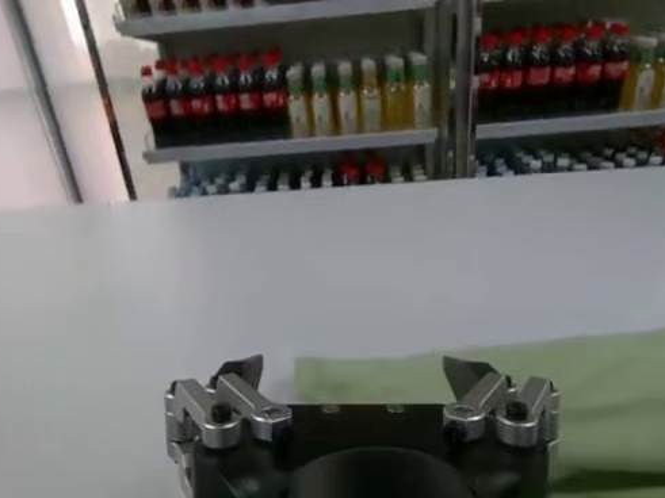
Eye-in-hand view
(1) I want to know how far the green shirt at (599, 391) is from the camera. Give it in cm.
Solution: Looks like 27.9 cm.
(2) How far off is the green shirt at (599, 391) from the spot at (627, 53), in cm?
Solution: Roughly 131.1 cm in a straight line.
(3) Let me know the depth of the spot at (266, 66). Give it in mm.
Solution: Close to 1270 mm.
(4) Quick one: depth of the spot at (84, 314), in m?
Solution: About 0.408 m from the camera.
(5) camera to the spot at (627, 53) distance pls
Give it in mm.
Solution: That's 1235 mm.
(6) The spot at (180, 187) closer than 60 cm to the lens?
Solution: nope
